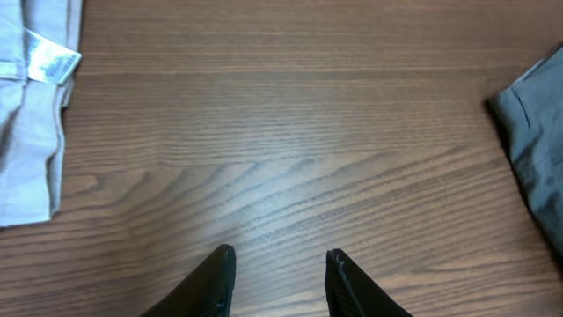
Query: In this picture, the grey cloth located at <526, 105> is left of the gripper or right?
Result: right
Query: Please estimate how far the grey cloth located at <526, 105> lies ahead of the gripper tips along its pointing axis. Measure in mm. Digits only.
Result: 246
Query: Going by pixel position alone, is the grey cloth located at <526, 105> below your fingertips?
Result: no
